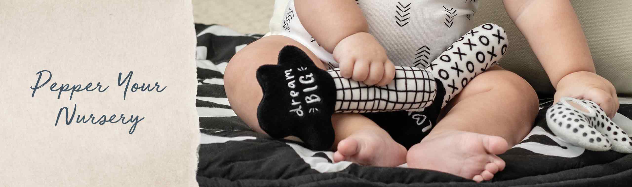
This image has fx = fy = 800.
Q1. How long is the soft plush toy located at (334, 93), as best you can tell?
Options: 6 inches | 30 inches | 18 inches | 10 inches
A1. 10 inches

